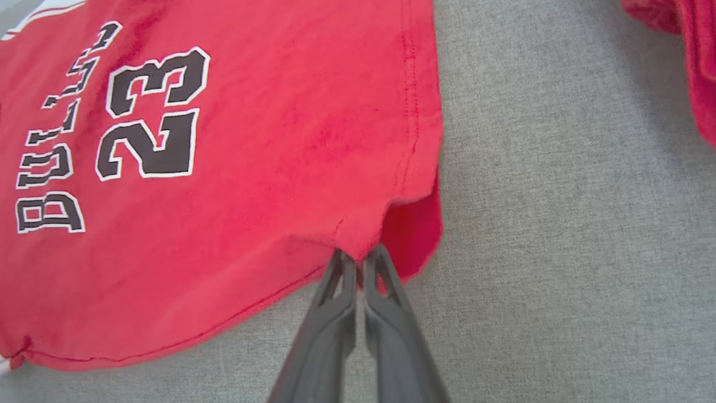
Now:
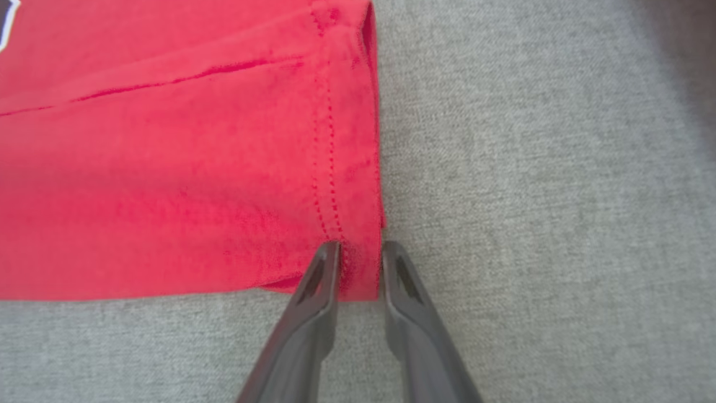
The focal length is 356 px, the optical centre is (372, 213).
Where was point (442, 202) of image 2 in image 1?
[491, 180]
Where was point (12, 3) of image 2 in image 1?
[205, 57]
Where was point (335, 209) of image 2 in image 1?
[427, 183]
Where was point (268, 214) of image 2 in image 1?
[386, 187]
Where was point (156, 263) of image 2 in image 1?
[318, 217]
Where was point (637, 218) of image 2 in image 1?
[613, 188]
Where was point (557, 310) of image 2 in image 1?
[562, 242]
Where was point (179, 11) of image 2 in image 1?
[323, 66]
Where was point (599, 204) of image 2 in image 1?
[589, 179]
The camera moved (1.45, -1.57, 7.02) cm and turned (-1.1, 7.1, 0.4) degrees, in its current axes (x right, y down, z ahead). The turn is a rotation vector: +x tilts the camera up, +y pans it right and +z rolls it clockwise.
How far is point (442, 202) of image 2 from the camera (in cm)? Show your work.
Same point in image 1: (491, 180)
Lens distortion: small
Without the rotation = (491, 180) rotated by (1.1, -7.1, -0.4) degrees = (444, 174)
Disparity in y = 174 - 202 = -28 px
Pixels from centre = 174 - 213 = -39 px
Depth = (focal length · move down - pixels from centre · move ahead) / disparity = (356 · (-1.57) - (-39) · 7.02) / (-28) = (-558.92 - (-273.78)) / (-28) = -285.14 / (-28) = 10.2 cm
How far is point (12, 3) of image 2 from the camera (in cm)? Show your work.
Same point in image 1: (205, 57)
Lens distortion: too large to triangulate
Depth by eye ≈ 13.6 cm
